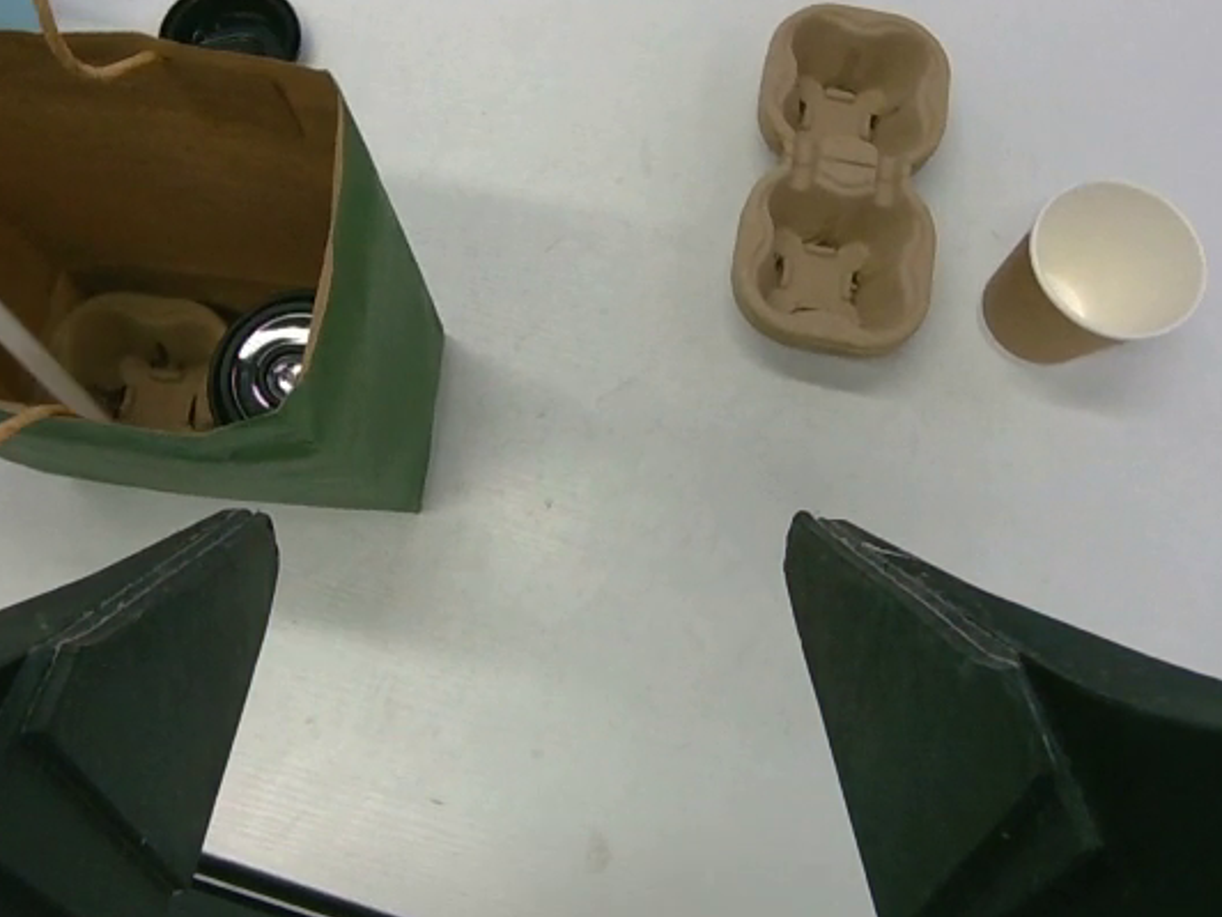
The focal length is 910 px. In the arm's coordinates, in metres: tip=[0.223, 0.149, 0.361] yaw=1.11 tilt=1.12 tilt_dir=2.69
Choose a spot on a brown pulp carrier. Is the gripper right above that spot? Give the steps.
Brown pulp carrier: at (839, 175)
Going straight down, the gripper lands at: (530, 568)
Gap right in the image ≈ 0.171 m
Gap up in the image ≈ 0.212 m
Image right, in the arm's axes = (cos(yaw), sin(yaw)) = (cos(1.11), sin(1.11)) = (0.445, 0.896)
Image up, in the arm's axes = (-sin(yaw), cos(yaw)) = (-0.896, 0.445)
Move = gap right × image right + gap up × image up = 0.171 × (0.445, 0.896) + 0.212 × (-0.896, 0.445) = (-0.114, 0.248) m
Goal = tip + move = (0.223, 0.149) + (-0.114, 0.248) = (0.109, 0.397) m
Distance to move = √((-0.114)² + 0.248²) = 0.273 m
Lined up (within 0.02 m)? 0.273 ≥ 0.02, so no
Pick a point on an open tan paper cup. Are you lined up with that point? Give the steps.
Open tan paper cup: at (1092, 276)
Going straight down, the gripper lands at: (530, 568)
Gap right in the image ≈ 0.285 m
Gap up in the image ≈ 0.143 m
Image right, in the arm's axes = (cos(yaw), sin(yaw)) = (cos(1.11), sin(1.11)) = (0.445, 0.896)
Image up, in the arm's axes = (-sin(yaw), cos(yaw)) = (-0.896, 0.445)
Move = gap right × image right + gap up × image up = 0.285 × (0.445, 0.896) + 0.143 × (-0.896, 0.445) = (-0.001, 0.319) m
Goal = tip + move = (0.223, 0.149) + (-0.001, 0.319) = (0.222, 0.468) m
Distance to move = √((-0.001)² + 0.319²) = 0.319 m
Lined up (within 0.02 m)? 0.319 ≥ 0.02, so no
